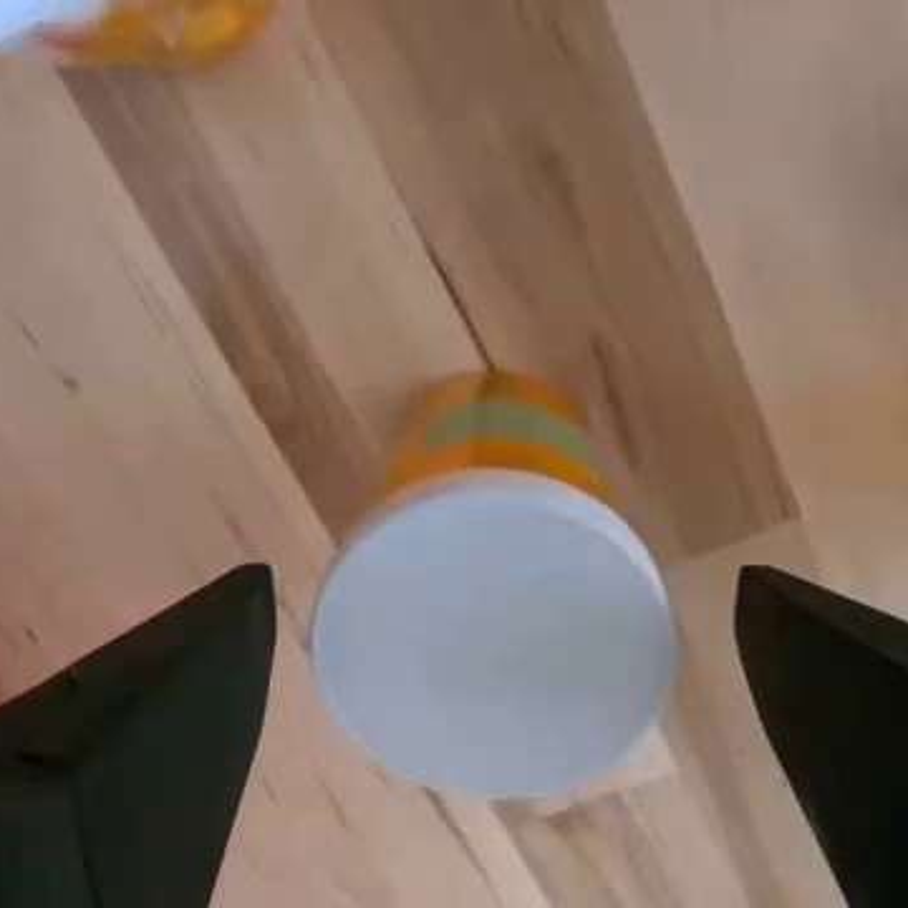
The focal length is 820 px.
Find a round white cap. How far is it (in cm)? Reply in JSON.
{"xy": [495, 614], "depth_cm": 9.8}
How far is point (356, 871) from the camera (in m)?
0.201
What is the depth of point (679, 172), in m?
0.142
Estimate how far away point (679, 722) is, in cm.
18.1
